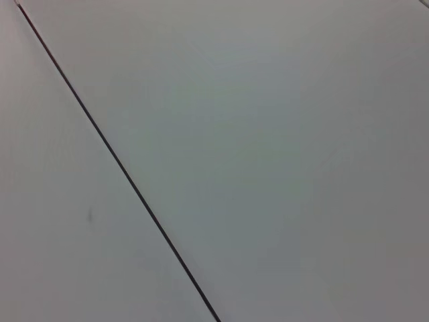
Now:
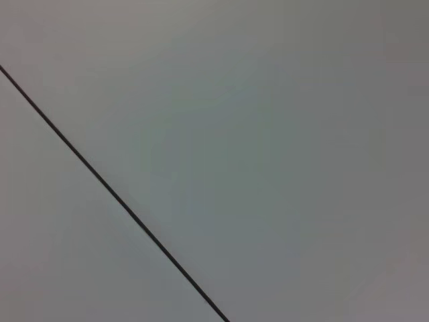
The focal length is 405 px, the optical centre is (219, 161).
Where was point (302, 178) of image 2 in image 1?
[375, 290]
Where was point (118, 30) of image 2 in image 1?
[214, 126]
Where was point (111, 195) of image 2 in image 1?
[190, 278]
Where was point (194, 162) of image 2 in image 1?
[269, 257]
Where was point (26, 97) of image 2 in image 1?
[129, 178]
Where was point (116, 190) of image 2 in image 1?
[195, 274]
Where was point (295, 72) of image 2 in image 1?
[374, 182]
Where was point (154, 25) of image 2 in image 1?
[245, 125]
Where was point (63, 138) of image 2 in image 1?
[155, 218]
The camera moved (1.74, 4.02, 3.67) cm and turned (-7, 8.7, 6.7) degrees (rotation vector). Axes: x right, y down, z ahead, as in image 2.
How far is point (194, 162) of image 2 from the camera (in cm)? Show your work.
Same point in image 1: (269, 257)
Lens distortion: small
Corrected for the turn = (269, 257) rotated by (7, -8.7, -6.7) degrees = (215, 203)
Shift in y = 203 - 162 = 41 px
Pixels from centre = 203 - 161 = 42 px
Depth = (focal length * move down - pixels from centre * move ahead) / shift = (405 * 4.02 - 42 * 3.67) / 41 = (1628.1 - 154.14) / 41 = 1473.96 / 41 = 36.0 cm
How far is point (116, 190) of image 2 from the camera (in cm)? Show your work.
Same point in image 1: (195, 274)
Lens distortion: small
Corrected for the turn = (195, 274) rotated by (7, -8.7, -6.7) degrees = (144, 229)
Shift in y = 229 - 190 = 39 px
Pixels from centre = 229 - 161 = 68 px
Depth = (focal length * move down - pixels from centre * move ahead) / shift = (405 * 4.02 - 68 * 3.67) / 39 = (1628.1 - 249.56) / 39 = 1378.54 / 39 = 35.3 cm
